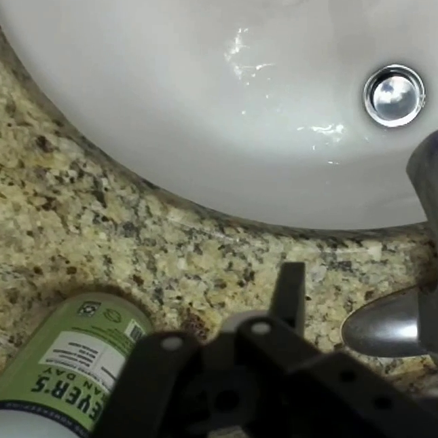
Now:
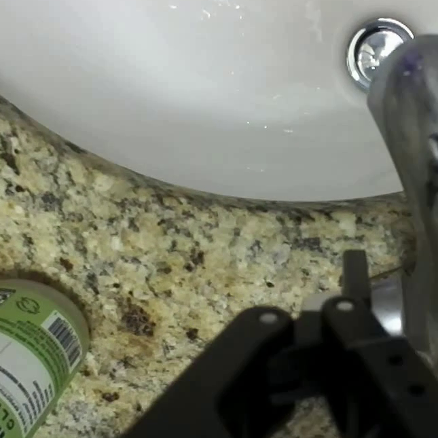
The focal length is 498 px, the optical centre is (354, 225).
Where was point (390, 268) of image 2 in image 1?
[407, 286]
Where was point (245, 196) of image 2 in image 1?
[289, 225]
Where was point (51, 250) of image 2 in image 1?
[126, 268]
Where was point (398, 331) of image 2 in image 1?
[412, 337]
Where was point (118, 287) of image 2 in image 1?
[180, 299]
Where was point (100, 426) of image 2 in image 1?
hidden
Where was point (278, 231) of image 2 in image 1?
[317, 255]
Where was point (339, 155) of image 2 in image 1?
[369, 194]
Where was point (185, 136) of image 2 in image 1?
[243, 177]
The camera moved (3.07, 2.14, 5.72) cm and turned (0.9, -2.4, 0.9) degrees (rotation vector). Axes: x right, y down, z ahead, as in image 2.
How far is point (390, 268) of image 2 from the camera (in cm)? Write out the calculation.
Match in image 1: (407, 286)
Lens distortion: small
Corrected for the turn = (407, 286) rotated by (-0.9, 2.4, -0.9) degrees = (429, 293)
Parallax in x = 429 - 390 = 39 px
Pixels from centre = 429 - 354 = 75 px
Depth = (focal length × move right - pixels from centre × move ahead) / parallax = (498 × 3.07 - 75 × 5.72) / 39 = (1528.86 - 429) / 39 = 1099.86 / 39 = 28.2 cm
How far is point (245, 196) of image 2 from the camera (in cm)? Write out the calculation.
Match in image 1: (289, 225)
Lens distortion: small
Corrected for the turn = (289, 225) rotated by (-0.9, 2.4, -0.9) degrees = (310, 234)
Parallax in x = 310 - 245 = 65 px
Pixels from centre = 310 - 354 = -44 px
Depth = (focal length × move right - pixels from centre × move ahead) / parallax = (498 × 3.07 - (-44) × 5.72) / 65 = (1528.86 - (-251.68)) / 65 = 1780.54 / 65 = 27.4 cm
